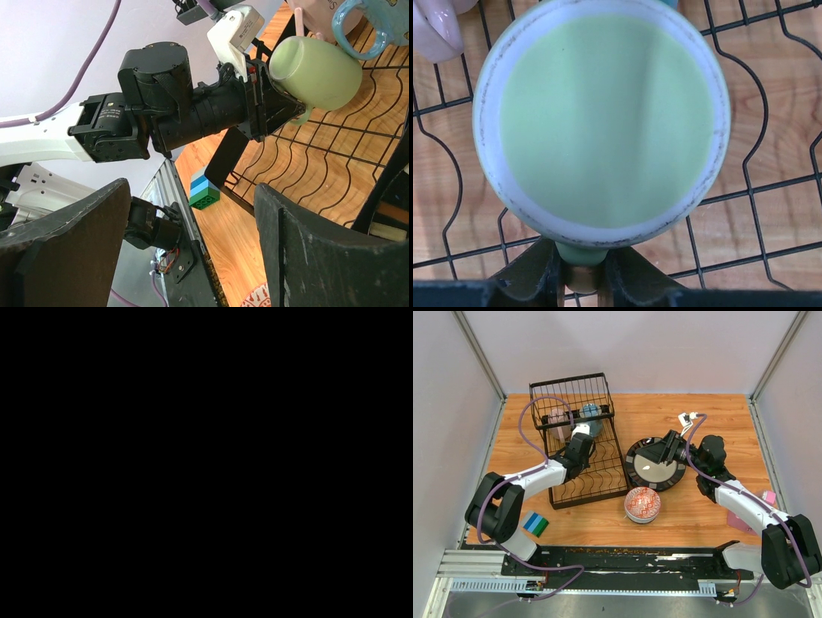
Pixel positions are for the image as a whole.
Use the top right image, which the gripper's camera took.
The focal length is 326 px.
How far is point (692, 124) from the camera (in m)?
0.070
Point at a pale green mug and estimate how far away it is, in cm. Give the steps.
Location: (601, 119)
Opposite edges: (492, 185), (709, 50)
Size in the image = sqrt((709 - 492)^2 + (185 - 50)^2) = 256 px
True size: about 5.6 cm
Depth = focal length * true size / size in the image = 326 * 5.6 / 256 = 7.1 cm
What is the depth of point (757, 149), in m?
0.196
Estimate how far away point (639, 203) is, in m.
0.072
